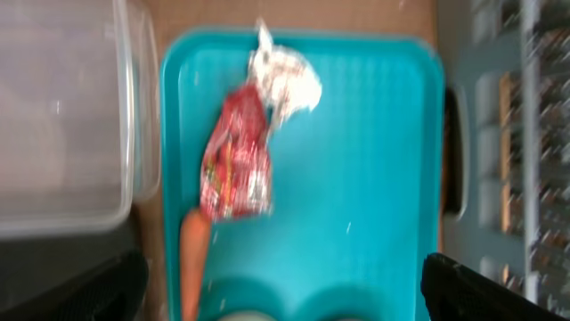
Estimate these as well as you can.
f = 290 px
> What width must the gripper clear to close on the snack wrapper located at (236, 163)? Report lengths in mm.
About 61 mm.
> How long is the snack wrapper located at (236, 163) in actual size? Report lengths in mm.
About 123 mm.
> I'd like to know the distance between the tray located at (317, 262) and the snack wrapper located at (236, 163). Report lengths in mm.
About 149 mm.
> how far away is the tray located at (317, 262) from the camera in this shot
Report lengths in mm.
About 333 mm.
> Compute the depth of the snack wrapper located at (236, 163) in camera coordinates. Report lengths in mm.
About 289 mm.
